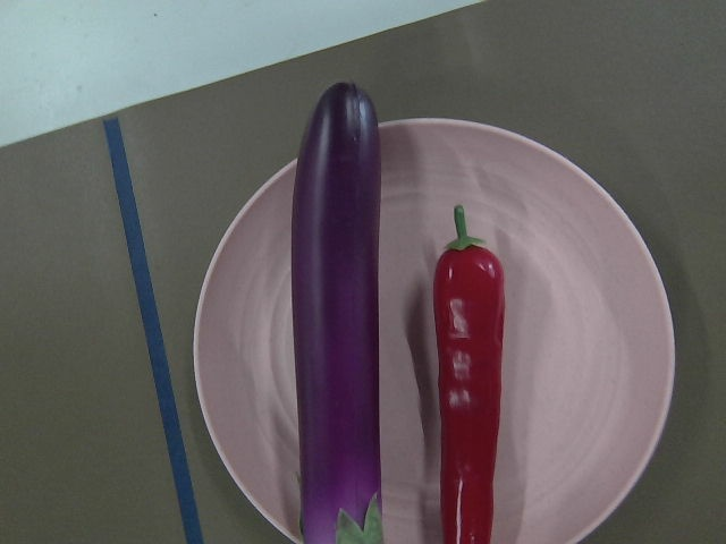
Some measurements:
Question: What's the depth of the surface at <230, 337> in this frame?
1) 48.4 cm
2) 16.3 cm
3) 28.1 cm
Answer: 3) 28.1 cm

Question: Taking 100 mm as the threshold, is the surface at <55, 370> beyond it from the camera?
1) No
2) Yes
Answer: 2) Yes

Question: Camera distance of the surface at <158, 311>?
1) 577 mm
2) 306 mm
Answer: 2) 306 mm

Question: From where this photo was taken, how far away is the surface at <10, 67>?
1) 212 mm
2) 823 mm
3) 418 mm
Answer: 3) 418 mm

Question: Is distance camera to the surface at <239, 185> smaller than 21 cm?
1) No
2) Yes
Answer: 1) No

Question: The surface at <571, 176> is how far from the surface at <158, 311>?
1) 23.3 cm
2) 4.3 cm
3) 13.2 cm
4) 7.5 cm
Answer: 1) 23.3 cm

